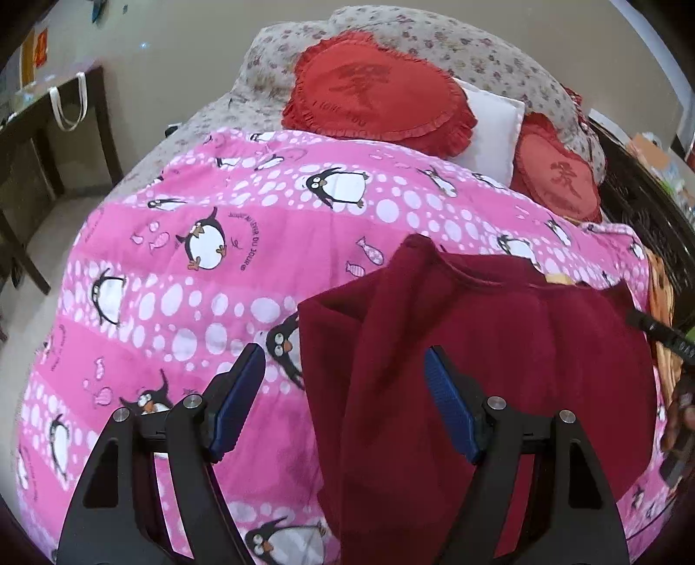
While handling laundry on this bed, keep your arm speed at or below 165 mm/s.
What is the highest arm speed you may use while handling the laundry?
I may move my arm at up to 165 mm/s.
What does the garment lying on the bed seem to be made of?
Soft fabric
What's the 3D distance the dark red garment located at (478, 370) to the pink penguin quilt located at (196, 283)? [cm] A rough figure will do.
19 cm
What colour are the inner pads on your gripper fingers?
Blue
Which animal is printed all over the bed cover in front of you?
Penguins
